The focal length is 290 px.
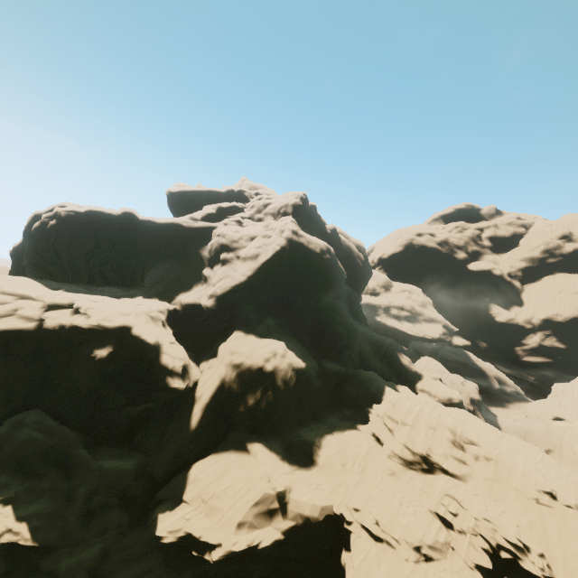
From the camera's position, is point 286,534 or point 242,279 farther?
point 242,279

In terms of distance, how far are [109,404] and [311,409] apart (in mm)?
19123

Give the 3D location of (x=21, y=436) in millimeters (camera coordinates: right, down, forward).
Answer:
(-19632, 10825, 21188)

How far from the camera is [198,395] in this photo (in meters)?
27.1

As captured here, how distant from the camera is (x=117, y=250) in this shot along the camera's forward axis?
4406 centimetres

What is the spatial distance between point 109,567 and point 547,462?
39618 mm

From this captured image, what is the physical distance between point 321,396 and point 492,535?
18001 millimetres

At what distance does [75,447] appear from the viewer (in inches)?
882

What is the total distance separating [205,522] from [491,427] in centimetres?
3605

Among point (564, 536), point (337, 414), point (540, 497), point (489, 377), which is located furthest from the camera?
point (489, 377)

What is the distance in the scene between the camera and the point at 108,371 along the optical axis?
2359 centimetres

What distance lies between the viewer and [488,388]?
77000 millimetres

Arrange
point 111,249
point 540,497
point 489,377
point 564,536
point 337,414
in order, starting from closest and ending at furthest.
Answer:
point 564,536
point 540,497
point 337,414
point 111,249
point 489,377

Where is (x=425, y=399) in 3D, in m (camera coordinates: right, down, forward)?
(16.42, 13.28, 34.69)

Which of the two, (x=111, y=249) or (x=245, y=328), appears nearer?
(x=245, y=328)

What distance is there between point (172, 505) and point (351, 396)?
21.2m

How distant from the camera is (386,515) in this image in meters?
19.1

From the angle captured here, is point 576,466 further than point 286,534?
Yes

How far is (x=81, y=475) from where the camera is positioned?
69.2ft

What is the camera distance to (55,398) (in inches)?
983

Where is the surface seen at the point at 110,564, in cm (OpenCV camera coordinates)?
(-1092, 1689, 1769)

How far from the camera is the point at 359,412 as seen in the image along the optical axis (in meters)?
31.9

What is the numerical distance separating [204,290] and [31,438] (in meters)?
21.4
